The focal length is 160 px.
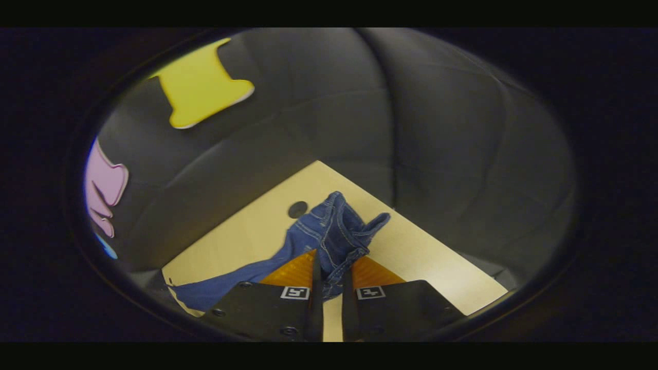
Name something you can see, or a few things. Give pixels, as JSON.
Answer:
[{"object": "waistband", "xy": [337, 234]}]

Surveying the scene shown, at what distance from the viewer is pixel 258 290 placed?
64 millimetres

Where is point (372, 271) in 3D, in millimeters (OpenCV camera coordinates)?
(32, 62, 99)

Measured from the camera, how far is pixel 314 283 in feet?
0.278

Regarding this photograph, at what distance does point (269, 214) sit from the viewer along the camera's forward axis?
1.134ft

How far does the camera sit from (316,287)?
81 mm

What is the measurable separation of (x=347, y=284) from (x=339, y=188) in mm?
259

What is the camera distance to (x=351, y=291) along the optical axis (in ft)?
0.241

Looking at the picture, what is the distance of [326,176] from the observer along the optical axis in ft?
1.200

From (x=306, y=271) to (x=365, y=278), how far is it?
0.142 feet

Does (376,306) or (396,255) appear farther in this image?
(396,255)

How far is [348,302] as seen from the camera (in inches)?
2.51

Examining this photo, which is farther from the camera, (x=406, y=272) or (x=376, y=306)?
(x=406, y=272)

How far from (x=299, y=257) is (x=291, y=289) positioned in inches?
2.21

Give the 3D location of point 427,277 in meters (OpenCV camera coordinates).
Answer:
(0.150, 0.138, 0.165)

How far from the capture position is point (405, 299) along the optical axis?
0.053m

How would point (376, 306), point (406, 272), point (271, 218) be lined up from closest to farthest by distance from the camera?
point (376, 306) → point (406, 272) → point (271, 218)
